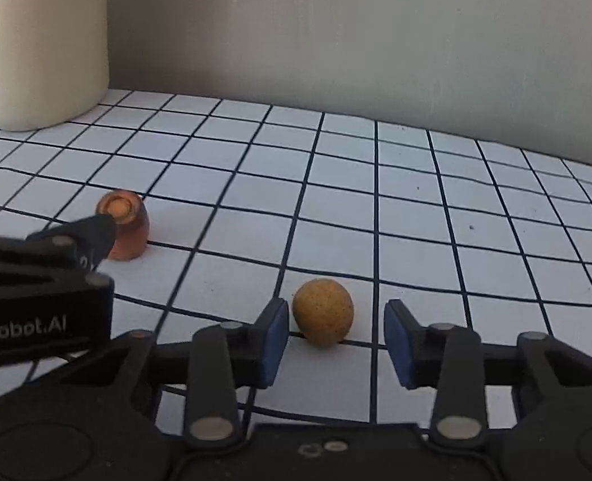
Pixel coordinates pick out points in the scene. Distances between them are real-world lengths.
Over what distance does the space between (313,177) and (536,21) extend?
0.839 feet

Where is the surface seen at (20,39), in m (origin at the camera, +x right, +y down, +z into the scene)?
(-0.219, -0.148, 0.248)

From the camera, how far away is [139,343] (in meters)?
0.09

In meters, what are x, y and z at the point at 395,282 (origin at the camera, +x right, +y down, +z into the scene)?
(0.050, 0.021, 0.209)

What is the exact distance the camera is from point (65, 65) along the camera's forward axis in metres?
0.28

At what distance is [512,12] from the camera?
0.30 m

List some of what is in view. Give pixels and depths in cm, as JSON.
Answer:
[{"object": "yellow ball", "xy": [322, 311], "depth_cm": 16.7}]

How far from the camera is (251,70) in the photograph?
378mm

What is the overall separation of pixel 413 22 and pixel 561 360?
336mm

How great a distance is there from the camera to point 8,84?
0.27 metres

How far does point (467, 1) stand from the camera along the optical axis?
0.30 metres

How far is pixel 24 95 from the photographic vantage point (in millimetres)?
276

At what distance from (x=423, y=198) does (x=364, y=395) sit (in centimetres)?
15.5

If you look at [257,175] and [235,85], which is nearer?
[257,175]

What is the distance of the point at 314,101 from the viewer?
1.270 ft

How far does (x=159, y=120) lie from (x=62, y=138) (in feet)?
0.27

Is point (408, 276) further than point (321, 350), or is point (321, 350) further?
point (408, 276)

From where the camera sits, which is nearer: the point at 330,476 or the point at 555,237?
the point at 330,476
